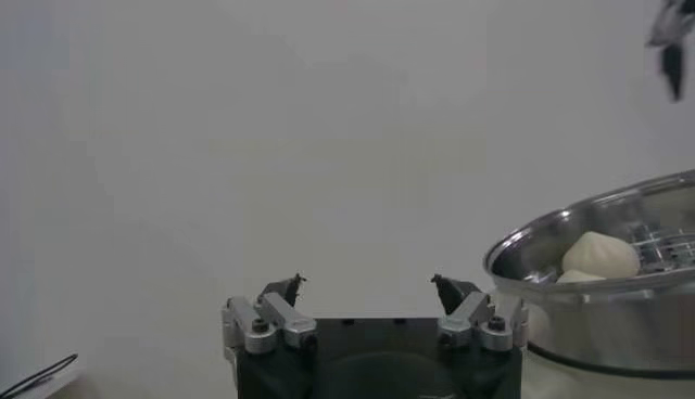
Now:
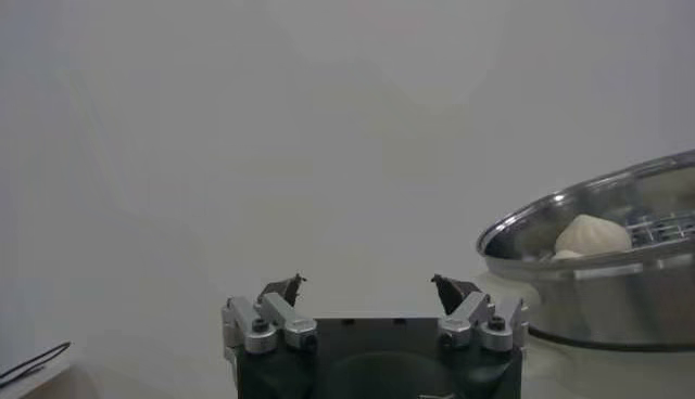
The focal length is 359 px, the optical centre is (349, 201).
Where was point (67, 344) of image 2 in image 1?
[75, 356]
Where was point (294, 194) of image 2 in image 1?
[301, 207]
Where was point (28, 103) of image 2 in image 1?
[40, 117]
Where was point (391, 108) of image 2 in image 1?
[397, 122]
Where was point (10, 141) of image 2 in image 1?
[22, 154]
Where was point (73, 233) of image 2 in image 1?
[82, 245]
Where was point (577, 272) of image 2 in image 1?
[585, 296]
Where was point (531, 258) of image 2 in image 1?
[538, 274]
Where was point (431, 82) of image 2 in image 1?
[437, 96]
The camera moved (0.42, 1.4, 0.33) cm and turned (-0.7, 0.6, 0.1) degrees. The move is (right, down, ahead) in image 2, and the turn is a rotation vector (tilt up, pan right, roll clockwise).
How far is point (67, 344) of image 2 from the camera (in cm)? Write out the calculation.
Match in image 1: (75, 356)
Lens distortion: small
Corrected for the turn = (75, 356) rotated by (0.7, -0.6, -0.1) degrees = (71, 353)
Shift in y = 353 - 344 = 9 px, too small to triangulate
Depth ≈ 63.7 cm
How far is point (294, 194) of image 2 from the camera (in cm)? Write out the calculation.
Match in image 1: (301, 207)
Lens distortion: small
Corrected for the turn = (301, 207) rotated by (0.7, -0.6, -0.1) degrees = (297, 203)
Shift in y = 203 - 194 = 9 px, too small to triangulate
Depth ≈ 61.2 cm
